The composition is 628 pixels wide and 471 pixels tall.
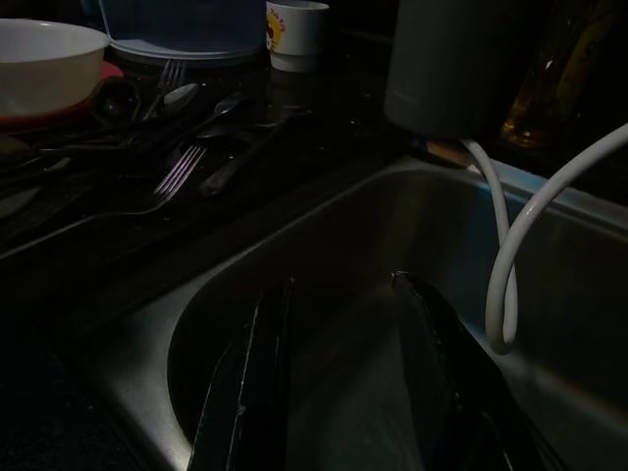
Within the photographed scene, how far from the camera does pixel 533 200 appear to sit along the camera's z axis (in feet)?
0.850

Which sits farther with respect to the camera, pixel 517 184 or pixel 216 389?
pixel 517 184

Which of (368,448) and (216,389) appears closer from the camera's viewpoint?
(216,389)

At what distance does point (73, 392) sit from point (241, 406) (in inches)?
4.53

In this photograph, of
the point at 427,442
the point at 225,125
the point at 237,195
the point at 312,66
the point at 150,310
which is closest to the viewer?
the point at 427,442

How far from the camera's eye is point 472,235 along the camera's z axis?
422 millimetres

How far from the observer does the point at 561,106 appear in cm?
38.7

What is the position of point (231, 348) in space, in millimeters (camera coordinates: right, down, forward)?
(-16, 24, 79)

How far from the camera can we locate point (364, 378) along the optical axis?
433mm

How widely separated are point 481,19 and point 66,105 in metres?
0.362

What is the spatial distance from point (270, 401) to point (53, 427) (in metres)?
0.110

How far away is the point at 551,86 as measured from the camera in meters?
0.377

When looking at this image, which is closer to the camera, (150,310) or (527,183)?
(150,310)

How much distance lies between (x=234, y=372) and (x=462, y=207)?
1.268 ft

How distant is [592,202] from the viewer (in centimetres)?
36.9

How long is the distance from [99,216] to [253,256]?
0.343 ft

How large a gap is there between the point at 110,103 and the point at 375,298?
348 millimetres

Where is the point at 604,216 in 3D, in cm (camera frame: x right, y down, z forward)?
(26.5, -0.8, 36.0)

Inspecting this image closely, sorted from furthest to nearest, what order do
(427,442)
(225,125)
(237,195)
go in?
(225,125) > (237,195) > (427,442)

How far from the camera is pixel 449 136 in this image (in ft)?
1.368

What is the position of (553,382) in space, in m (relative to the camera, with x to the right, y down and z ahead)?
(0.257, 0.168, 0.423)

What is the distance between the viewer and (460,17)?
1.150 feet

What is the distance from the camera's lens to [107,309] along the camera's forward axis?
21.2 centimetres
